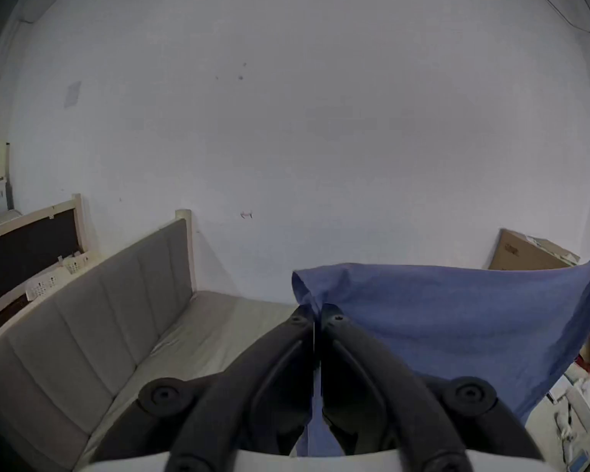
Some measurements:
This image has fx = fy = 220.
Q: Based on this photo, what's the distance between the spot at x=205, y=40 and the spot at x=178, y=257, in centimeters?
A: 91.9
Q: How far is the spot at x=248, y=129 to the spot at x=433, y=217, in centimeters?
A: 83.6
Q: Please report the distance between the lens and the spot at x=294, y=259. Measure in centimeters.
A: 91.3
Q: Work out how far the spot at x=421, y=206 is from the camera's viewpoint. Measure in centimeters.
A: 79.1
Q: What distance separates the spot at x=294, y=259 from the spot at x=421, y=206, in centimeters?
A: 57.9
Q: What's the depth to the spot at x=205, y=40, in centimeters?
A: 62.2
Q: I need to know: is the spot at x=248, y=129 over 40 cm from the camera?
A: Yes.
